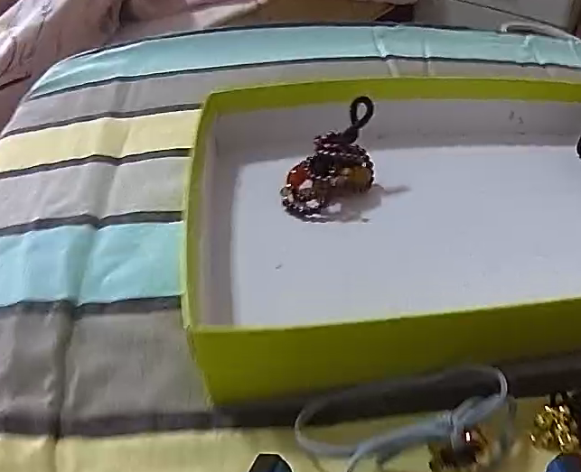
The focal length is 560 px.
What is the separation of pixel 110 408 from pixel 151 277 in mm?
58

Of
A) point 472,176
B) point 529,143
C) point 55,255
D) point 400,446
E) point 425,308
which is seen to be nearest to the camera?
point 400,446

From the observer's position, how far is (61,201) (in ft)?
0.81

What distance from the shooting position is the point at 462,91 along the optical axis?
0.27m

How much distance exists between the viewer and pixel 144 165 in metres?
0.27

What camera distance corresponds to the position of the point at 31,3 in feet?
1.95

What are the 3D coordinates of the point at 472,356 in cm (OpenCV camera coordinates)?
(5.5, 3.7, 16.0)

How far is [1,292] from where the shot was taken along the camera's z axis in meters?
0.20

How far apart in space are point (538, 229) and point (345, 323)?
120mm

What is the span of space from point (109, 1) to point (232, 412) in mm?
670

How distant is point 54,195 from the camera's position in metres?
0.25

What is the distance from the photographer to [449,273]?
0.659 ft

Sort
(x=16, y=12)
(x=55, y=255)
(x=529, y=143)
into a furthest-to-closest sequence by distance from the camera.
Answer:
(x=16, y=12)
(x=529, y=143)
(x=55, y=255)

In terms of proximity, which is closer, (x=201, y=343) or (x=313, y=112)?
(x=201, y=343)

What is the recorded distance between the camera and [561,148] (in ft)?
0.88

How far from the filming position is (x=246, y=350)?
14.8cm

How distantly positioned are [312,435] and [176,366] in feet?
0.17

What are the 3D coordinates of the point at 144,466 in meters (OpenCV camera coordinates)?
(-0.045, 0.064, 0.149)

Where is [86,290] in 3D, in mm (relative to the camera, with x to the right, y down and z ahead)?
(-79, 18, 204)

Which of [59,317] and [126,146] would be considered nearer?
[59,317]

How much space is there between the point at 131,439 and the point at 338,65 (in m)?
0.27

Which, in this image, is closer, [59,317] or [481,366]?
[481,366]

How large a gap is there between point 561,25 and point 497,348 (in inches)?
48.95
